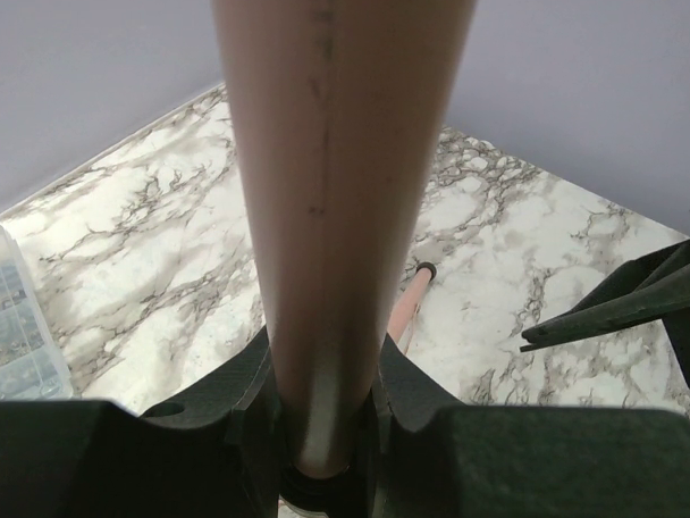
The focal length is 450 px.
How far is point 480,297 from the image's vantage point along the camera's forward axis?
1.453ft

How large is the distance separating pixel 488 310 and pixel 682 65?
315 mm

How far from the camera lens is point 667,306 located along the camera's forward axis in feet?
0.465

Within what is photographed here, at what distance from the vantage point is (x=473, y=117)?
2.017ft

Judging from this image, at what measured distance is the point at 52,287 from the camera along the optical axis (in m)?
0.420

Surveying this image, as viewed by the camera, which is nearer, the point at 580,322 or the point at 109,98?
the point at 580,322

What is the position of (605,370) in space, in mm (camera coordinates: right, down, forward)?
(239, 103, 401)

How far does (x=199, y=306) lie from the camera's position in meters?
0.417

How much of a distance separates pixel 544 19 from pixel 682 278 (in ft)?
1.499

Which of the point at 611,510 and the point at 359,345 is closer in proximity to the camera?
the point at 611,510

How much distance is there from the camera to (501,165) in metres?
0.571

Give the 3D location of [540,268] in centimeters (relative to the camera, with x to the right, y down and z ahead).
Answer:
(20.8, 1.0, 47.1)

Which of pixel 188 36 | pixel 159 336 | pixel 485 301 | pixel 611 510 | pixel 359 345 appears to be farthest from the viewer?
pixel 188 36

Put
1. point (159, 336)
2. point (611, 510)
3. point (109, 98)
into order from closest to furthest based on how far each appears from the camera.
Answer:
point (611, 510)
point (159, 336)
point (109, 98)

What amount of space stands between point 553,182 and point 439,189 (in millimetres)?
149

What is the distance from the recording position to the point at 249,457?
74 millimetres

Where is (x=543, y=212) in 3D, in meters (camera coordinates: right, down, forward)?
(0.233, -0.054, 0.522)

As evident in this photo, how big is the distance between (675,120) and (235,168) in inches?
19.43

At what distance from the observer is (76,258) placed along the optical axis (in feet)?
1.449

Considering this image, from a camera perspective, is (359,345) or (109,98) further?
(109,98)

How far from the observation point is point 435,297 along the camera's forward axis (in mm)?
439

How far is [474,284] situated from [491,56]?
29.8 cm

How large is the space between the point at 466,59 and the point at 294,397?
0.587 m
